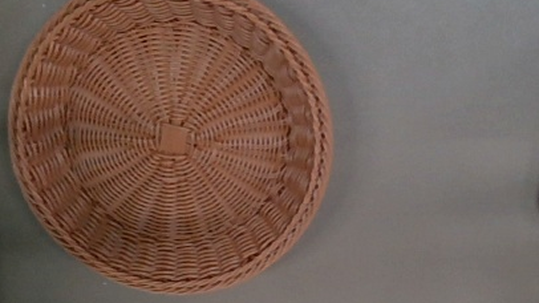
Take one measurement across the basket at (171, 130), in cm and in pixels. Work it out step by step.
Real span ~ 28.9 cm
Edges: (9, 132), (331, 132)
Span in pixels = 331 - 9 = 322 px
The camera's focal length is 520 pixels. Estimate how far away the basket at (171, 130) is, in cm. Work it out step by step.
Depth = focal length * real span / span in pixels = 520 * 28.9 / 322 = 46.7 cm
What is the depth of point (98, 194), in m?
0.526
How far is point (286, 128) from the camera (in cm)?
49.8
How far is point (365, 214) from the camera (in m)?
0.544
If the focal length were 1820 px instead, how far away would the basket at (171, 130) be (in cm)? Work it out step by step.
Depth = focal length * real span / span in pixels = 1820 * 28.9 / 322 = 163.3 cm
